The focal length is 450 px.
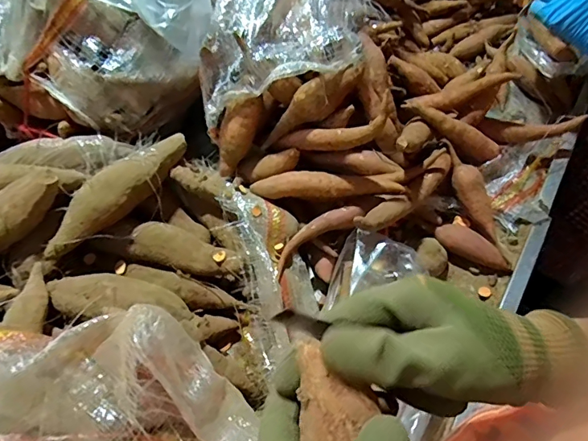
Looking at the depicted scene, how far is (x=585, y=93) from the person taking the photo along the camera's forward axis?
0.619 m

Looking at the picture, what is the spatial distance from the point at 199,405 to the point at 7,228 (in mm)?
272

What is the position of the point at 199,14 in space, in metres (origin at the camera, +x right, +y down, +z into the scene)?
(-0.104, -0.227, 0.504)

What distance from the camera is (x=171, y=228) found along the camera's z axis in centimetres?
54.4

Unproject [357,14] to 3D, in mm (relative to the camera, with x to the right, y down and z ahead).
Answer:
(75, -241, 526)

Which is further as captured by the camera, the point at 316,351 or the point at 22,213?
the point at 22,213

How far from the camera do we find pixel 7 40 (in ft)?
1.778

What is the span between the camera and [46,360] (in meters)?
0.402

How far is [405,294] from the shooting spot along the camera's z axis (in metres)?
0.253

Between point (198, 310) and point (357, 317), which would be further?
point (198, 310)

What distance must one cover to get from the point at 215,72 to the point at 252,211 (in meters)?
0.166

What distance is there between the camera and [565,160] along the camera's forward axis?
1.912 feet

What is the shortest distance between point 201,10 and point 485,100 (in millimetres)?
359

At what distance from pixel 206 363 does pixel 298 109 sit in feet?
0.947

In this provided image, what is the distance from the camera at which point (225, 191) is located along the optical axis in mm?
550

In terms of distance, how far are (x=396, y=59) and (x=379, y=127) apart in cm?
19.5

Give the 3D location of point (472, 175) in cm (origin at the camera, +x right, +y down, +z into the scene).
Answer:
(21.9, -5.5, 54.1)

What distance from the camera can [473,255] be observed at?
21.28 inches

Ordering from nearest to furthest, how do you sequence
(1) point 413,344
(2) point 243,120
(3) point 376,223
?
1. (1) point 413,344
2. (3) point 376,223
3. (2) point 243,120

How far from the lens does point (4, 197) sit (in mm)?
481

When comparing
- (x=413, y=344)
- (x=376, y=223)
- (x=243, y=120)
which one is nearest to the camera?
(x=413, y=344)

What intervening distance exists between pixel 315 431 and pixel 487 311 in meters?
0.114

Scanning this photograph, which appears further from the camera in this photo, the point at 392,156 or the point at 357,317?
the point at 392,156
